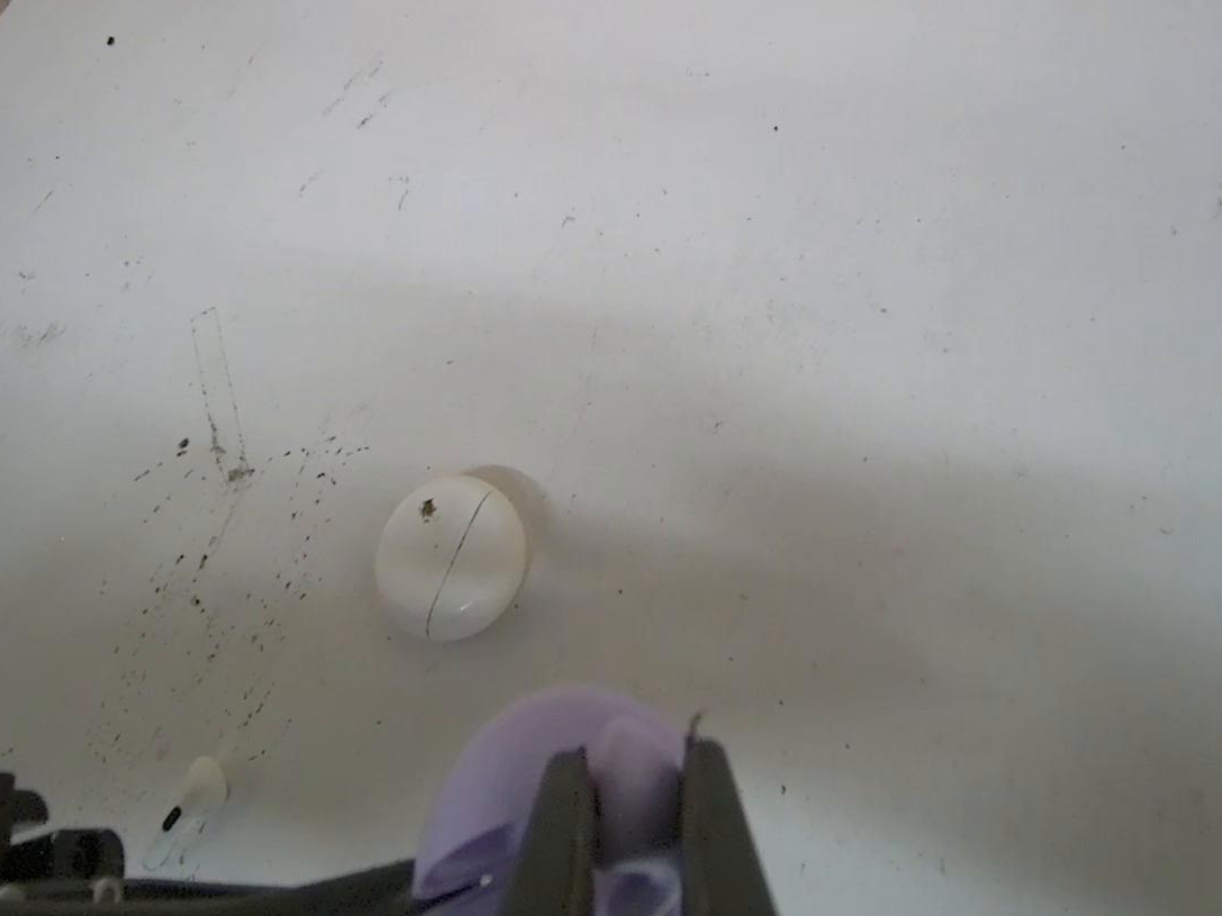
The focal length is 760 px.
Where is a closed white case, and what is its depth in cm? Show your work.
Position in the image: (451, 558)
Endpoints: (381, 603), (520, 514)
Span in the image = √((520 − 381)² + (603 − 514)²) = 165 px
Real span ≈ 5.1 cm
Depth = focal length × real span ÷ span in the image = 760 × 5.1 ÷ 165 = 23.5 cm
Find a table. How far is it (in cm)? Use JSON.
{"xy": [1044, 175], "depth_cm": 27.5}
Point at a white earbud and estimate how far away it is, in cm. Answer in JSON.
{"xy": [198, 794], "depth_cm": 23.6}
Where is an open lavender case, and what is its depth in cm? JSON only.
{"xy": [496, 788], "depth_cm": 10.5}
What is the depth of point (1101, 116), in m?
0.280
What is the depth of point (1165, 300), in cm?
24.6
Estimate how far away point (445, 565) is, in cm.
23.8
